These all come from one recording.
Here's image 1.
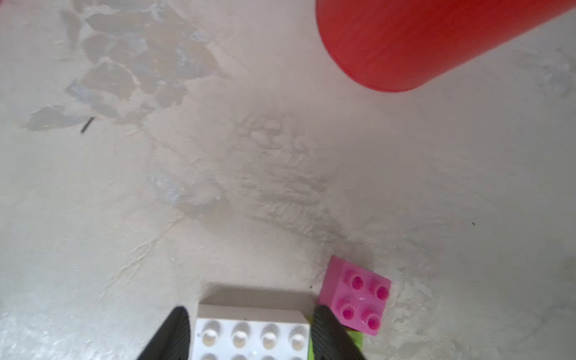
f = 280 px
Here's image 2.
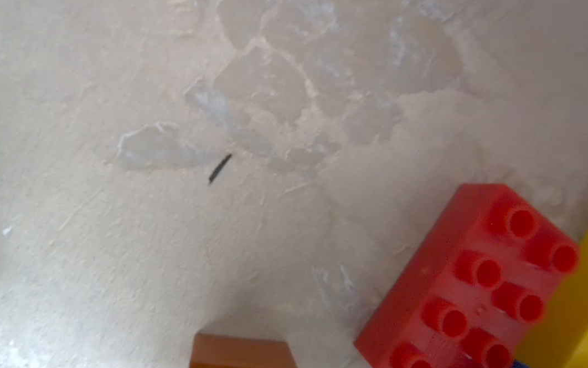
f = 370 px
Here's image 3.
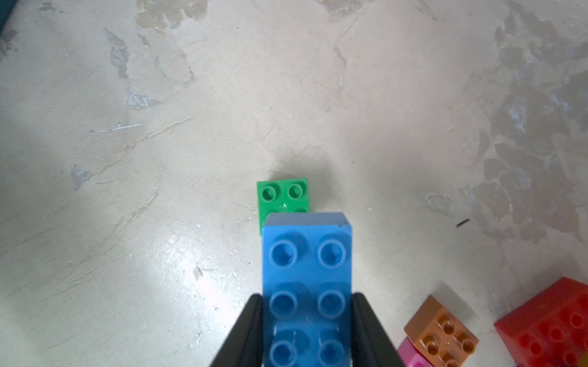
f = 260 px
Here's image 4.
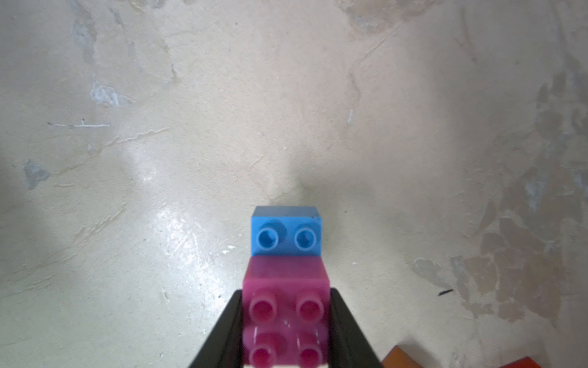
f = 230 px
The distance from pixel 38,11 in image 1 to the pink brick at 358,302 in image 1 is 25.5 centimetres.
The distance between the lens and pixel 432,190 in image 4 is 16.6 centimetres.
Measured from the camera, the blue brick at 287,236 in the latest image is 10.1 centimetres away.
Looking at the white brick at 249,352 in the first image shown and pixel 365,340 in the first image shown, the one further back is pixel 365,340 in the first image shown.
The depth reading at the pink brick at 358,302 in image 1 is 17.7 centimetres.
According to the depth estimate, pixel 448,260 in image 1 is 22.0 centimetres from the camera.
